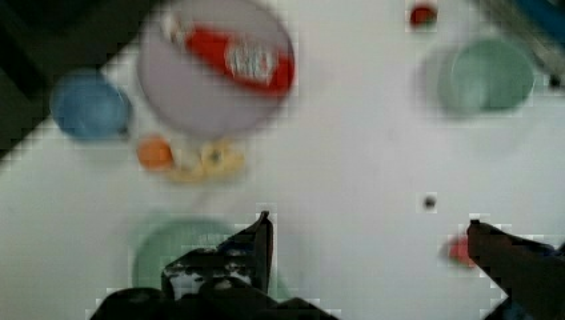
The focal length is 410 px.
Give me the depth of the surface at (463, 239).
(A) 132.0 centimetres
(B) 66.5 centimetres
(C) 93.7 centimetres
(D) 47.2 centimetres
B
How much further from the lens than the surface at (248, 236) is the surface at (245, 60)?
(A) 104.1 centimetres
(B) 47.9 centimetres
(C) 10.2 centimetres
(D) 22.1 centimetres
B
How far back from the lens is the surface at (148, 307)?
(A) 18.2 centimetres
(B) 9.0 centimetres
B
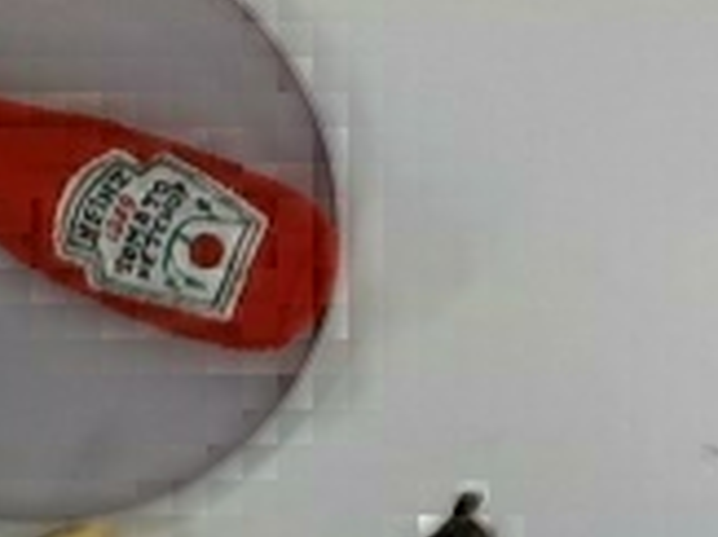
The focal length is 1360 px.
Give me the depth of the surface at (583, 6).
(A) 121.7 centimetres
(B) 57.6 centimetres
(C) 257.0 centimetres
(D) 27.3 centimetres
B
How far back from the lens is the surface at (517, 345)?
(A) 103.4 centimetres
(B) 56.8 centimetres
B
